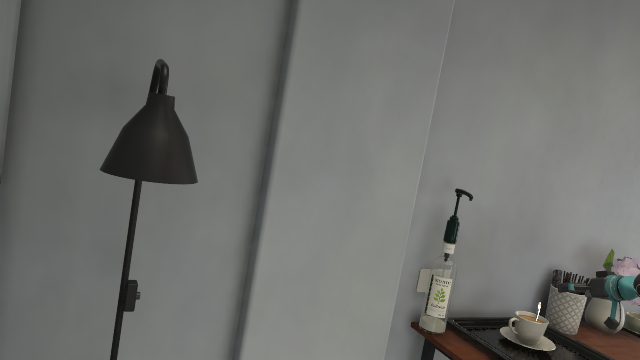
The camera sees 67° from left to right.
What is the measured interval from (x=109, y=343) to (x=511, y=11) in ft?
4.73

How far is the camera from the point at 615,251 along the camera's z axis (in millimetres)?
1861

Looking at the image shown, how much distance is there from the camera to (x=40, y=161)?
1.04 meters

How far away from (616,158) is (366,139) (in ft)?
3.56

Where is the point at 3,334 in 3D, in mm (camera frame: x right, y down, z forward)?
(-690, 337, 1062)

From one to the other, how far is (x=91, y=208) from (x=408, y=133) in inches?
31.95

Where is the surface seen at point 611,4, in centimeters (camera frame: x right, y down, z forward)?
(98.4, -59.2, 164.4)

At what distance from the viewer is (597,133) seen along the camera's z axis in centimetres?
171.7

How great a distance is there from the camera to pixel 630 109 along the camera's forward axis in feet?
5.80

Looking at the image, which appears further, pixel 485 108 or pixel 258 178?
pixel 485 108

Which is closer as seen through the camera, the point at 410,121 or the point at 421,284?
the point at 410,121

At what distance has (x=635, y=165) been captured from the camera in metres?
1.83

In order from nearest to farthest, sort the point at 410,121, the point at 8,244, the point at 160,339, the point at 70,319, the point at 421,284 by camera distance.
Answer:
the point at 8,244 < the point at 70,319 < the point at 160,339 < the point at 410,121 < the point at 421,284

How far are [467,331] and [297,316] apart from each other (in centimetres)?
53.1

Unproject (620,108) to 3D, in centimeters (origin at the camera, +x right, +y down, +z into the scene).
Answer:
(107.6, -25.6, 174.4)

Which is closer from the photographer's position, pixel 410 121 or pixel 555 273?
pixel 410 121

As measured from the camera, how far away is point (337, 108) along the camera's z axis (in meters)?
1.23

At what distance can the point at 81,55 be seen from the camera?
1037 millimetres

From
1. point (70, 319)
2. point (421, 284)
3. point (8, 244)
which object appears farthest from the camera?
point (421, 284)

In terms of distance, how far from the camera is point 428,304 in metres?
1.43

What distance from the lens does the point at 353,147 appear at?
1.26 m

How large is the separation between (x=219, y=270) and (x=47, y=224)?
0.40m

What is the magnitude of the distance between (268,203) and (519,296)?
1.02 m
